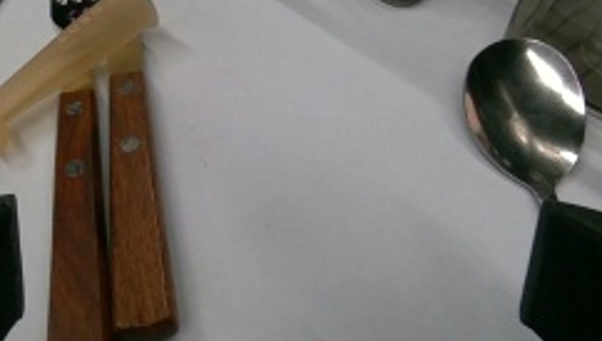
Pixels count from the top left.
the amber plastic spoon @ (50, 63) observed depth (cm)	17.6
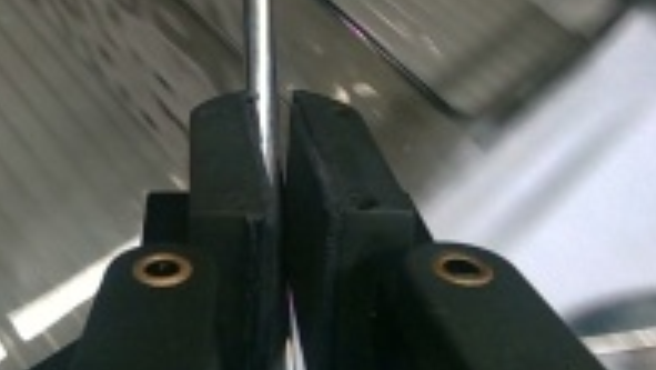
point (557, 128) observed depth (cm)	30.8
